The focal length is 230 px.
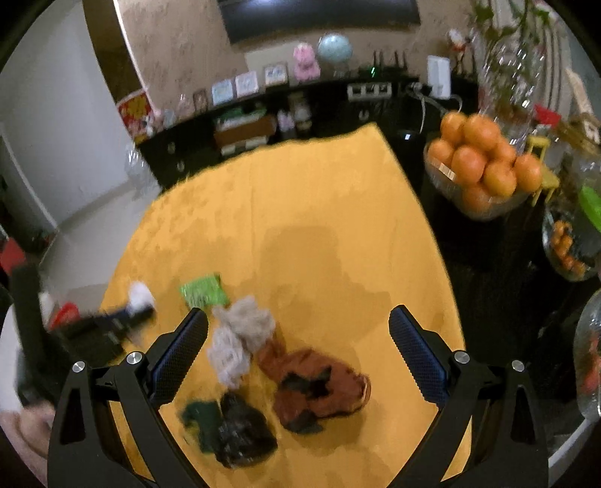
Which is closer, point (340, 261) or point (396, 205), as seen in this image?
point (340, 261)

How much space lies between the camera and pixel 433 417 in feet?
0.425

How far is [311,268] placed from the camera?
0.267m

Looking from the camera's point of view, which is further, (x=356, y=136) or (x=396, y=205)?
(x=356, y=136)

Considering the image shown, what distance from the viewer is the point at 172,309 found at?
269 millimetres

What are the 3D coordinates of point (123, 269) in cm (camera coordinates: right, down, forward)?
(-34.1, 4.4, 35.2)

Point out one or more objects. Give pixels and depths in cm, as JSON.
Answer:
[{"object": "grey-white tissue", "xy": [243, 335], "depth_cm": 19.0}, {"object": "brown wrapper", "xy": [315, 386], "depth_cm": 13.6}, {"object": "green wrapper", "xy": [205, 291], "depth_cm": 25.8}, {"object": "dark crumpled wrapper", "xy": [240, 427], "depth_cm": 13.1}, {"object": "white tissue", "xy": [140, 293], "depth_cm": 20.0}]

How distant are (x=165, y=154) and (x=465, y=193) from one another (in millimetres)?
1484

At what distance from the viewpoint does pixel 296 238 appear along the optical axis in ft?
1.002

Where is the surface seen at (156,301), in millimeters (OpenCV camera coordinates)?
(-207, 80, 283)

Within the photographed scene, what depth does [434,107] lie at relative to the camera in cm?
92.0

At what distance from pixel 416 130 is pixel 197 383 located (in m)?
1.380

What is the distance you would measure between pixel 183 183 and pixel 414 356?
58.2 centimetres

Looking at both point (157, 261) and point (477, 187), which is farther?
point (157, 261)

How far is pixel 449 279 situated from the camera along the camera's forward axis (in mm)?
217

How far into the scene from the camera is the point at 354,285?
24.0 cm

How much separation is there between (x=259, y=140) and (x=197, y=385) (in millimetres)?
1287

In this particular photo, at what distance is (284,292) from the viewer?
0.254 m
